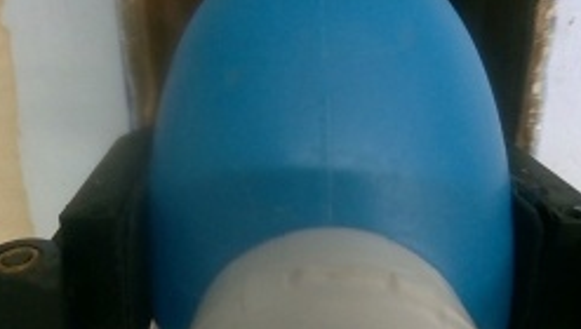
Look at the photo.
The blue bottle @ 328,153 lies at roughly 7.1 centimeters from the camera.
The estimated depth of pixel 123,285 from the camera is 7.4 centimeters.
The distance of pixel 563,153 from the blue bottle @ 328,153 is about 27.1 centimeters.
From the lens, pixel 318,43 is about 7.6 centimeters away.
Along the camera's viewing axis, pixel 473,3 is 14.9 centimeters out.
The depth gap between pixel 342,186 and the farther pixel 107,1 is 20.7 centimeters.
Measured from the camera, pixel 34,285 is 6.3 centimeters away.
